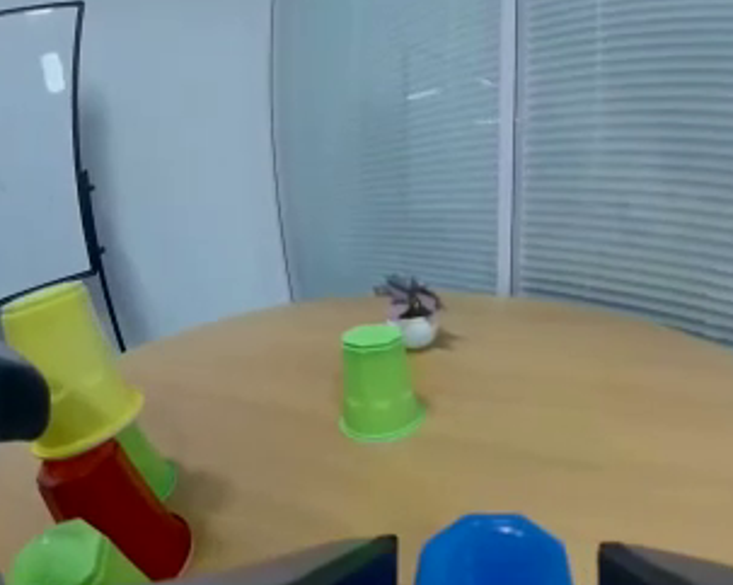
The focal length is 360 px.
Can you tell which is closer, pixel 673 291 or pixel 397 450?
pixel 397 450

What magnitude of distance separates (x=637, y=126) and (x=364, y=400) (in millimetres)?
598

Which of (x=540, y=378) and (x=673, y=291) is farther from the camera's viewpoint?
(x=673, y=291)

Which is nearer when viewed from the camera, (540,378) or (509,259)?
(540,378)

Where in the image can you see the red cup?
(114, 506)

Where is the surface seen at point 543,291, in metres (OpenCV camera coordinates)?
(0.349, -0.011, 0.678)

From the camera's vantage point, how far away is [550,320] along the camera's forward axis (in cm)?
51.5

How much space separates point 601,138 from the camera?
0.533 meters

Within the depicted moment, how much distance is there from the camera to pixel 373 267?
3.676 feet

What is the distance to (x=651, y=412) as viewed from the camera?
248 millimetres

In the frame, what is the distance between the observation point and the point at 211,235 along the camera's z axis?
58.57 inches

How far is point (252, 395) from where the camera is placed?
1.281 ft

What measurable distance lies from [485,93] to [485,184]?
0.193m

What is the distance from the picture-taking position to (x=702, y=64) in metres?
0.370

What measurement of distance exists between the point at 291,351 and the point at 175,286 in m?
1.163

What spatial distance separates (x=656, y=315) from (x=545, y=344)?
265 millimetres

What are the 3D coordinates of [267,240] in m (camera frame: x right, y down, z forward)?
(-0.403, -0.212, 1.565)

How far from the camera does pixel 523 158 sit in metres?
0.666
